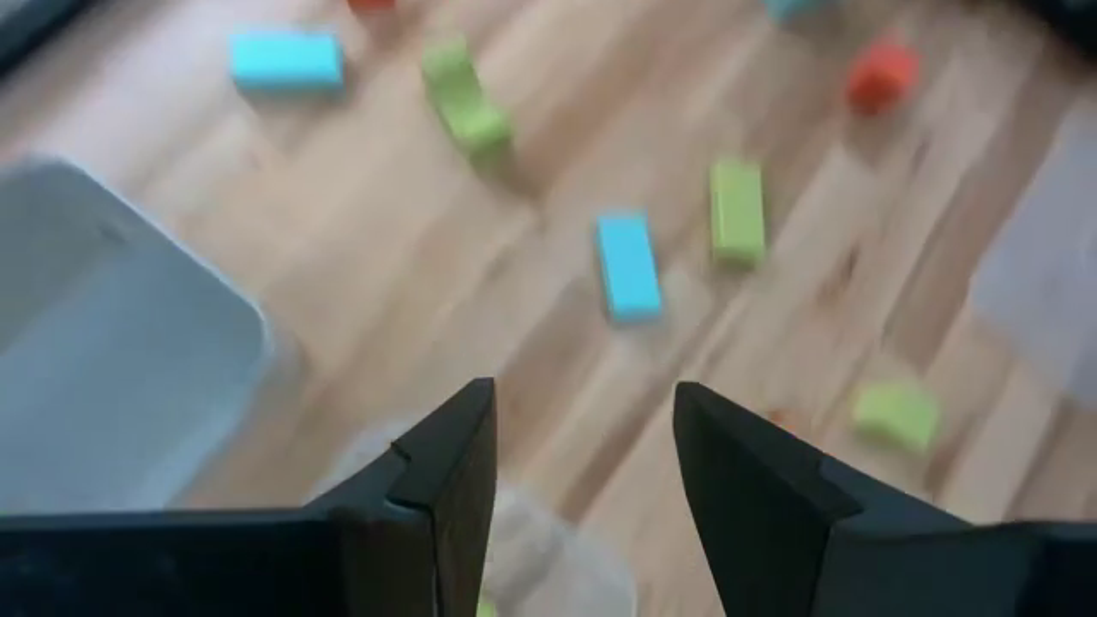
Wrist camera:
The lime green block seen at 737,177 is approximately 3.3 cm in width.
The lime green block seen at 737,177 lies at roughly 35.4 cm from the camera.
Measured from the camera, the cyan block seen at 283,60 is 32.3 cm away.
